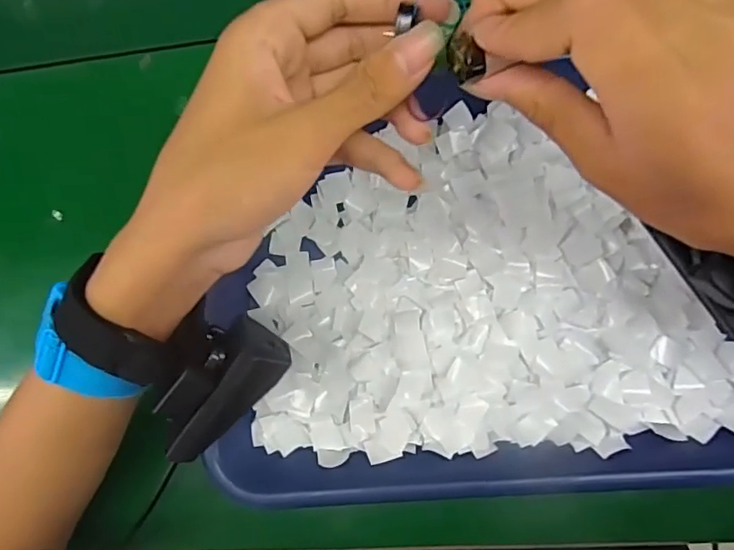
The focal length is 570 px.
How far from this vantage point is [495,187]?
0.354 meters

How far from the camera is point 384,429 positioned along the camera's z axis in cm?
34.0

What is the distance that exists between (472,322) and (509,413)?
5.7 cm

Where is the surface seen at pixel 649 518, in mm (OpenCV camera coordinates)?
(185, 161, 383)

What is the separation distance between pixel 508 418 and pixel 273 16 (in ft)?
0.816

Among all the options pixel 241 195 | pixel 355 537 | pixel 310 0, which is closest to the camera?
pixel 241 195

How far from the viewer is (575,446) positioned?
1.079 ft

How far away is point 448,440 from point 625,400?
0.105 meters

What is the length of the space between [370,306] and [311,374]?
56mm

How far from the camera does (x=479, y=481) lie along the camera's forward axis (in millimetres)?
319

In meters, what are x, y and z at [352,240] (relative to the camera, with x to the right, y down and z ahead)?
(-0.010, -0.021, 0.359)

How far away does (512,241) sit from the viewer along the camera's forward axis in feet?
1.142

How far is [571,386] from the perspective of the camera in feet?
1.124

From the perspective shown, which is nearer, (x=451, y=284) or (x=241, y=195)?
(x=241, y=195)

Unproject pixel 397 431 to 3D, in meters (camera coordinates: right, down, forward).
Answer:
(0.017, 0.094, 0.339)

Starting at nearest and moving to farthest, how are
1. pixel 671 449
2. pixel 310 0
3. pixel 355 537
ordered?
pixel 310 0 → pixel 671 449 → pixel 355 537

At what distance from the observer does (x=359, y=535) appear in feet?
1.210

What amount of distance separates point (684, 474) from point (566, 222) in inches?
5.86

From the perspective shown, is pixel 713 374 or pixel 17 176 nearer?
pixel 713 374

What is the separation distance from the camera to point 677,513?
1.231 ft

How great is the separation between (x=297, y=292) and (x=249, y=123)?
17.7 centimetres

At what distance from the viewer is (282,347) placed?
257mm
